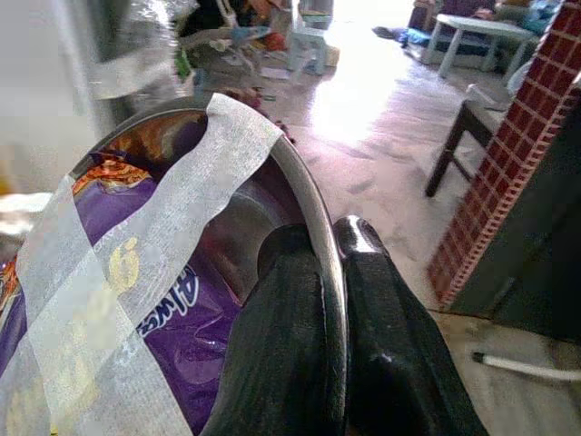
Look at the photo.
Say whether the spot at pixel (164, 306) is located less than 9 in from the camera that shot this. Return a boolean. true
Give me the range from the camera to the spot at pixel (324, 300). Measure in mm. 68 mm
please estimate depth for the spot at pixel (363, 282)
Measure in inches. 2.7 in
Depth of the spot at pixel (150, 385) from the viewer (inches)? 3.6 in
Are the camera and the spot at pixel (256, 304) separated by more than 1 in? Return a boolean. true
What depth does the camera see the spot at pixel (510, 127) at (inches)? 33.2 in
